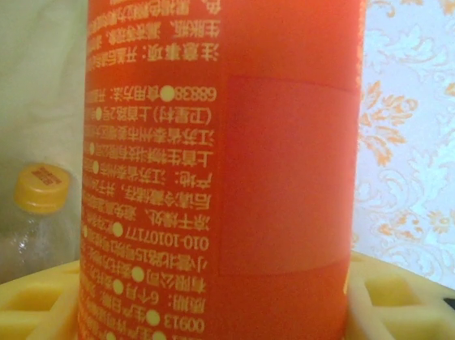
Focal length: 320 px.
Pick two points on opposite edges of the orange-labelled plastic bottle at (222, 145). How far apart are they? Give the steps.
Actual size ≈ 5.1 cm
Edge pixels: (83, 141), (356, 150)
Size in the image = √((356 - 83)² + (150 - 141)²) = 273 px
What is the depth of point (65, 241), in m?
0.222
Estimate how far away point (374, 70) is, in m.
0.204
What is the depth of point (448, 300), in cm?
6.1
